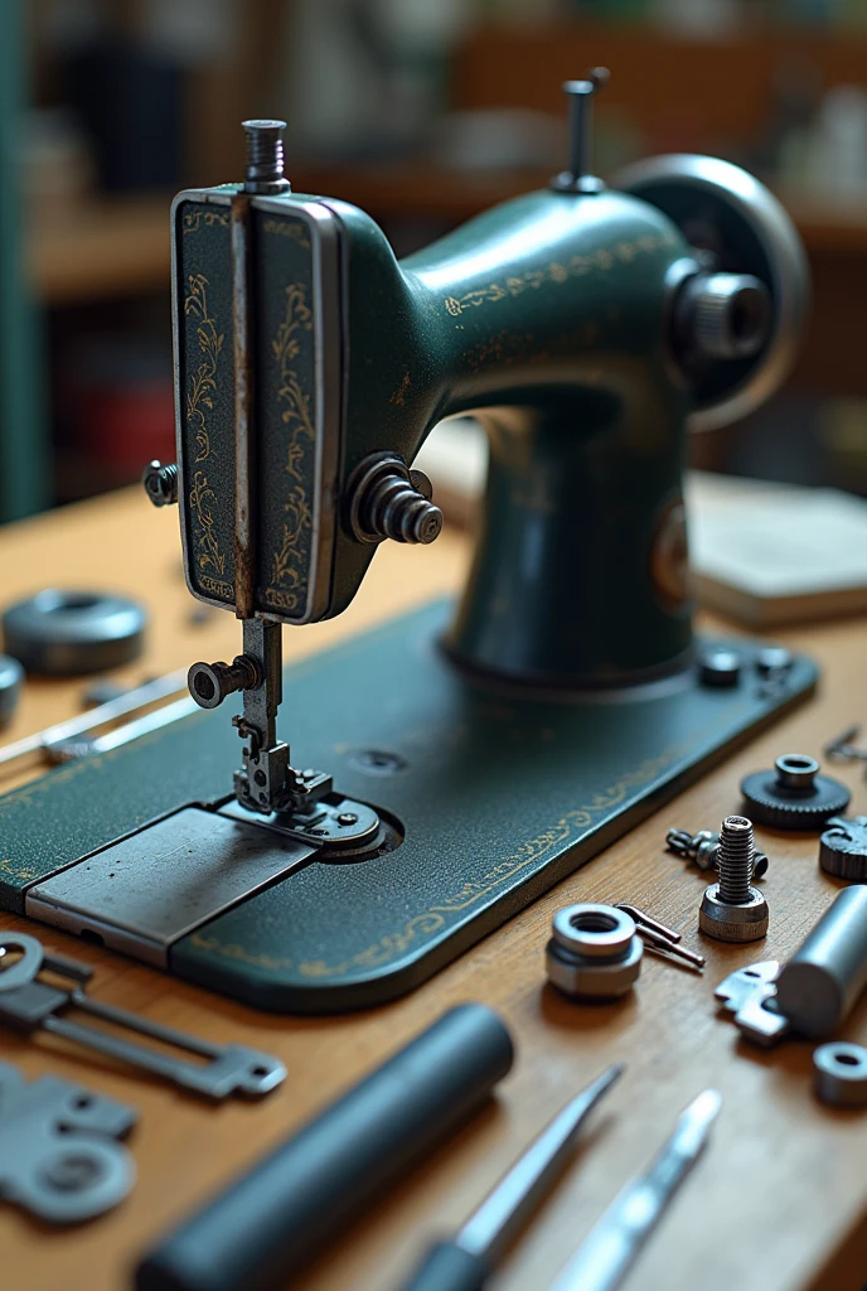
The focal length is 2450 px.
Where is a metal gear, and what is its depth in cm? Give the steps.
Location: (794, 794)
Opposite edges: (741, 792), (851, 797)
Span in the image = √((851 − 741)² + (797 − 792)²) = 110 px
Real span ≈ 3.6 cm
Distance = focal length × real span / span in the image = 2450 × 3.6 / 110 = 80.2 cm
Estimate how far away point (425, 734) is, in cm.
84.1
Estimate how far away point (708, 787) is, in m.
0.834
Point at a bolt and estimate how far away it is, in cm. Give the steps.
Location: (735, 889)
Opposite edges: (734, 939), (737, 816)
Span in the image = √((737 − 734)² + (939 − 816)²) = 123 px
Real span ≈ 3.7 cm
Distance = focal length × real span / span in the image = 2450 × 3.7 / 123 = 73.7 cm
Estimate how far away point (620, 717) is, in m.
0.868
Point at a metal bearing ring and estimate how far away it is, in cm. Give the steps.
Location: (594, 952)
Opposite edges: (563, 908), (621, 994)
Span in the image = √((621 − 563)² + (994 − 908)²) = 104 px
Real span ≈ 3.0 cm
Distance = focal length × real span / span in the image = 2450 × 3.0 / 104 = 70.7 cm
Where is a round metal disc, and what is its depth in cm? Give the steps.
Location: (734, 250)
Opposite edges: (702, 156), (766, 396)
Span in the image = √((766 − 702)² + (396 − 156)²) = 248 px
Real span ≈ 9.5 cm
Distance = focal length × real span / span in the image = 2450 × 9.5 / 248 = 93.9 cm
